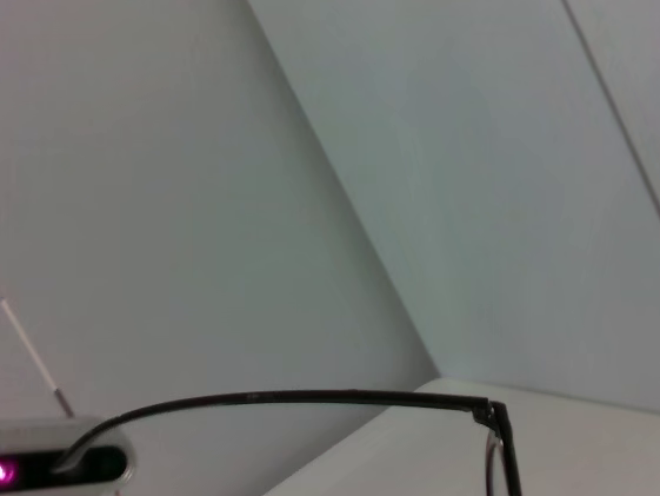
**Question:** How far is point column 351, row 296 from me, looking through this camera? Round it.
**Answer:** The camera is 34 in from point column 351, row 296.

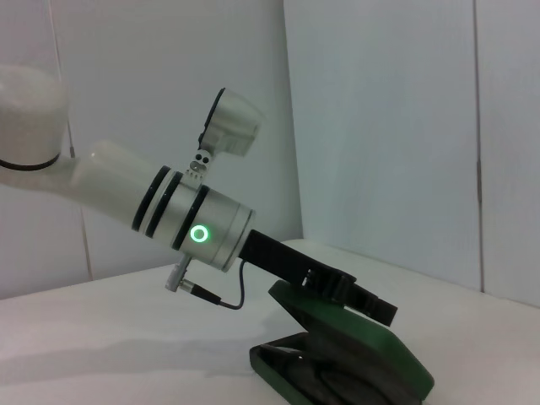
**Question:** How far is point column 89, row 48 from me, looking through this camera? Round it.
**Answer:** The camera is 30 in from point column 89, row 48.

